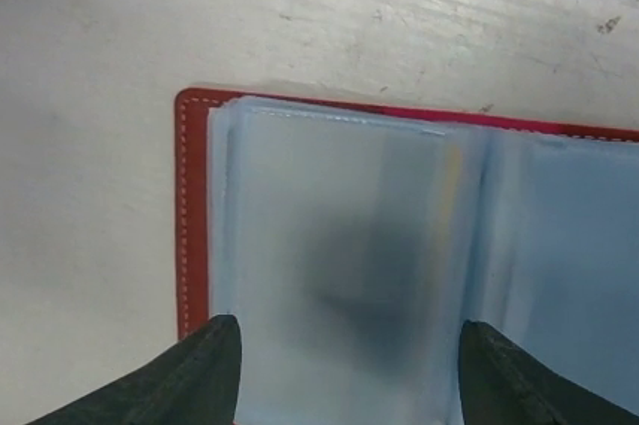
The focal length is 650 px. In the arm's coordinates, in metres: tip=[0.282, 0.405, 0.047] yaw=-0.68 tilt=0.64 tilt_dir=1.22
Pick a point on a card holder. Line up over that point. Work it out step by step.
Card holder: pixel (627, 254)
Spot straight below the gripper: (374, 287)
Offset right in the image ≈ 0.064 m
Offset up in the image ≈ 0.015 m
Image right, in the arm's axes = (cos(yaw), sin(yaw)) = (cos(-0.68), sin(-0.68)) = (0.778, -0.629)
Image up, in the arm's axes = (-sin(yaw), cos(yaw)) = (0.629, 0.778)
Move = offset right · image right + offset up · image up = 0.064 · (0.778, -0.629) + 0.015 · (0.629, 0.778) = (0.059, -0.029) m
Target = tip + move = (0.282, 0.405) + (0.059, -0.029) = (0.341, 0.376) m
Distance to move = √(0.059² + (-0.029)²) = 0.066 m
Lined up to begin with (within 0.02 m)? 0.066 ≥ 0.02, so no
